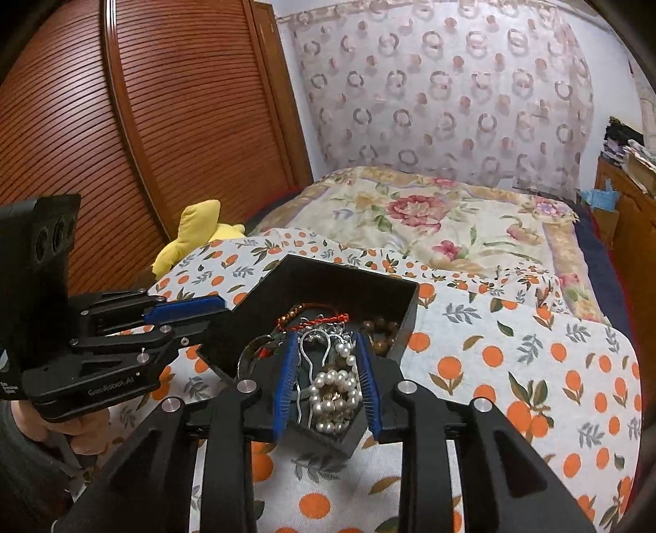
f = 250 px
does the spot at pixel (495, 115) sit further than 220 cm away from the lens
No.
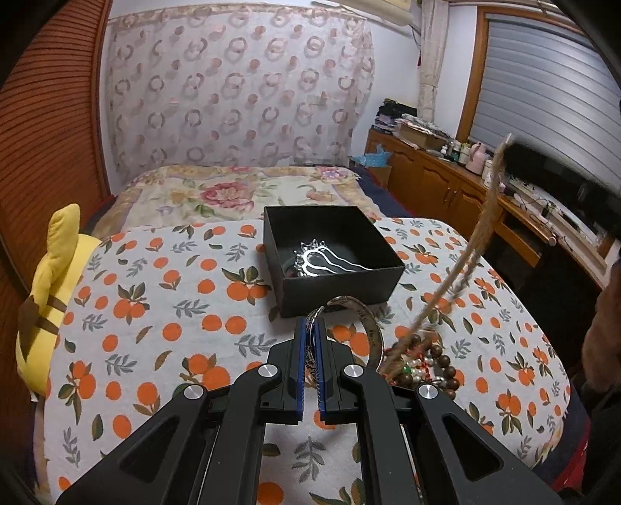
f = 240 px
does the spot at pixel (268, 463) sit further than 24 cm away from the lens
No.
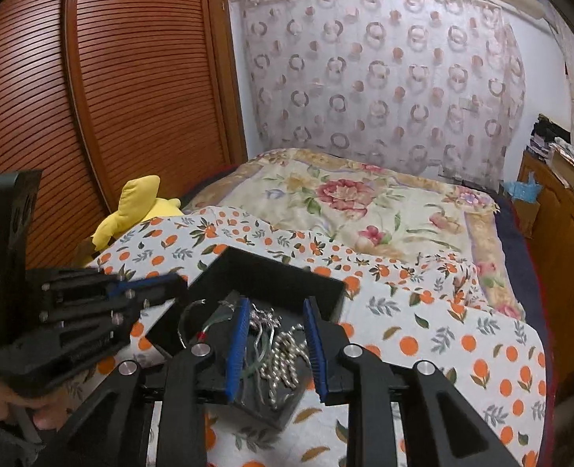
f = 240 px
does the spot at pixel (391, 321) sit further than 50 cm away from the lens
No.
